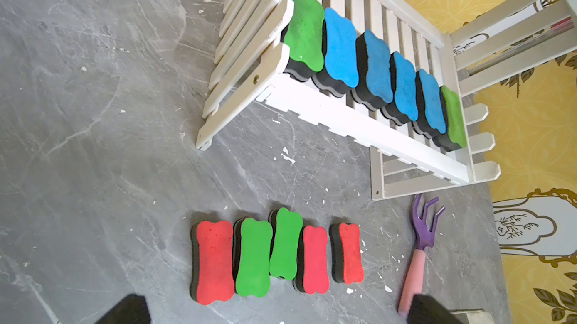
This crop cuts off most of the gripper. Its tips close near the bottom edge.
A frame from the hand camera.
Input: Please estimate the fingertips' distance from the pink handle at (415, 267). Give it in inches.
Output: around 16.5 in
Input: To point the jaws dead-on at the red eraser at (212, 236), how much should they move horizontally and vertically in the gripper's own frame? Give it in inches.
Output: 2.4 in left, 4.1 in down
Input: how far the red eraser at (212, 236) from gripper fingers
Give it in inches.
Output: around 7.5 in
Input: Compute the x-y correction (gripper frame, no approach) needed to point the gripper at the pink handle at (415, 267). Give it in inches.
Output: 8.7 in right, 10.1 in down
